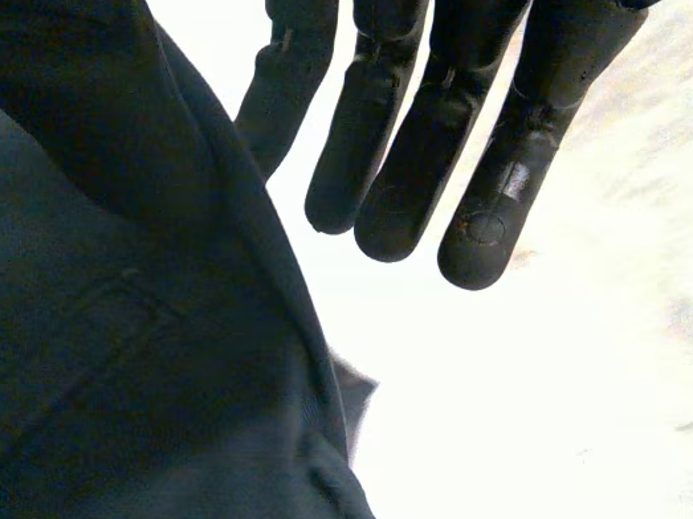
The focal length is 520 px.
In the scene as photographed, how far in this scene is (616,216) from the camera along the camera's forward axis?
1.599 ft

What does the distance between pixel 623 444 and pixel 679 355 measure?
0.10 m

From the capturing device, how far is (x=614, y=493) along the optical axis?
48.9cm

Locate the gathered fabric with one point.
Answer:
(68, 359)

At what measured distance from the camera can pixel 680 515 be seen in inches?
18.22

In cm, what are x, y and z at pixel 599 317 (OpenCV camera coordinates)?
(23.3, 5.4, 49.5)

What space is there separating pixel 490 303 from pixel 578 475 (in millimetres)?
179

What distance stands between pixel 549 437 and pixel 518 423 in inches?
2.07

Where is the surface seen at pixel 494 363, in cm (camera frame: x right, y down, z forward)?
(14.2, 10.0, 51.0)

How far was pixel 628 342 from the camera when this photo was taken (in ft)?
1.58

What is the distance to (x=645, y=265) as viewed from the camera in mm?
475

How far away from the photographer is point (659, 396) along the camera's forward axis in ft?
1.54

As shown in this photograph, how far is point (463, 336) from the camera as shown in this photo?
492mm

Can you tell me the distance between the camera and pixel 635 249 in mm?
479

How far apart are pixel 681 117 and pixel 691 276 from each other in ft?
0.44
